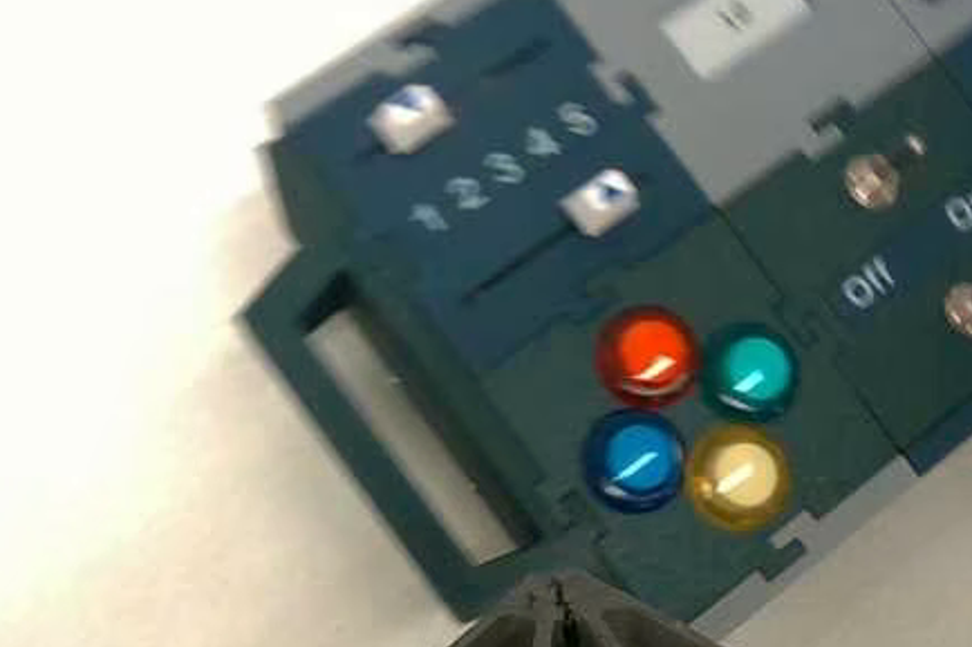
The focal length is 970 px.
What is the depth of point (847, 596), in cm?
39.6
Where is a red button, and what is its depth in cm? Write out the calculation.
Position in the image: (648, 354)
Edge pixels: (601, 371), (693, 341)
Size in pixels = sqrt((693 - 601)^2 + (371 - 341)^2) = 97 px
Physical size: about 3.0 cm
Distance = focal length * physical size / size in pixels = 970 * 3.0 / 97 = 30.0 cm
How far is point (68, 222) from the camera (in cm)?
38.2
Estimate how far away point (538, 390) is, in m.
0.304
